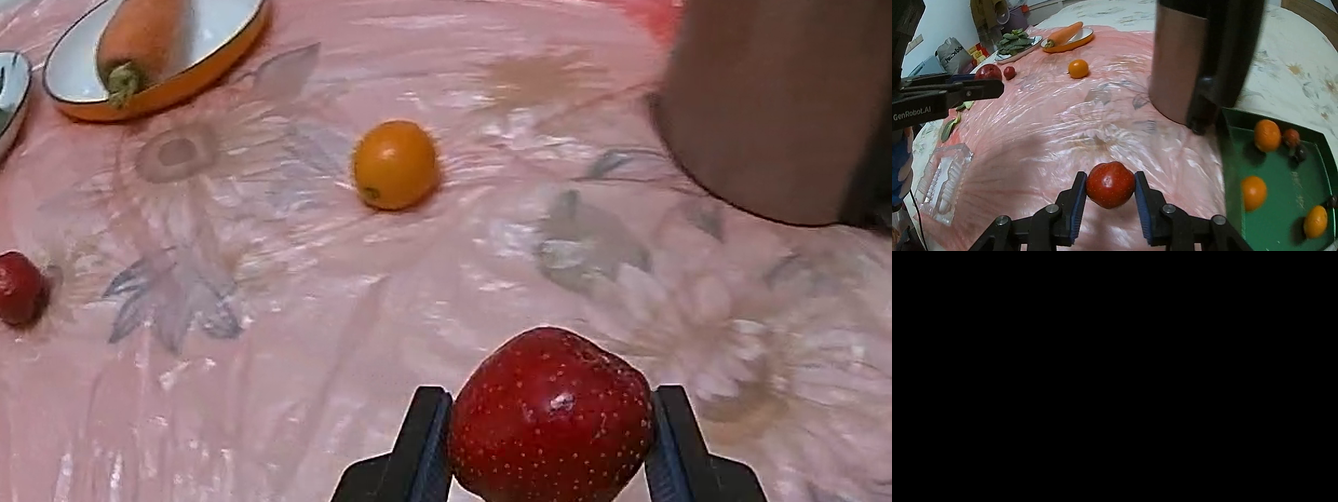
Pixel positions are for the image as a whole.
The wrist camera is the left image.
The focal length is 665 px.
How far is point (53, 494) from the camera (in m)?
0.194
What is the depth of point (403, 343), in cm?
24.9
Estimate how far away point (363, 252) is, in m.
0.279
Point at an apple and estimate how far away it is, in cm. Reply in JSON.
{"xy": [552, 425], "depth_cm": 10.0}
